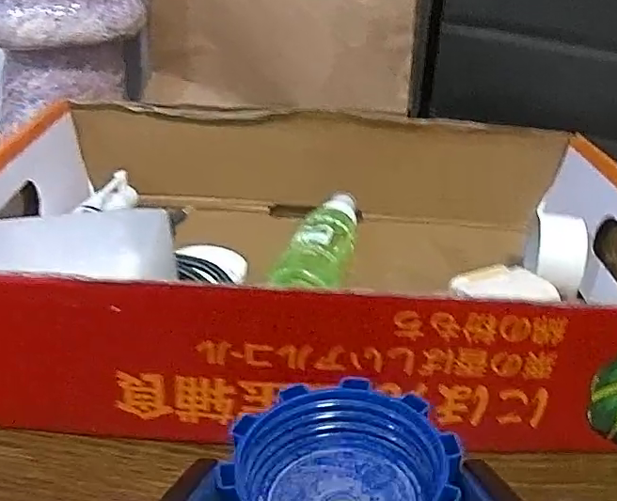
Prompt: How far away does the surface at (346,429) sit from the point where this was shot?
Response: Somewhere near 15.9 cm.

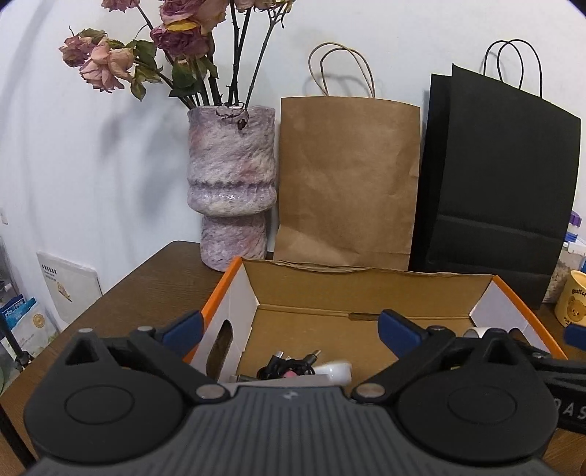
Prompt: How far away does the surface at (70,180) sit from the point where this was shot?
Response: Somewhere near 55.7 cm.

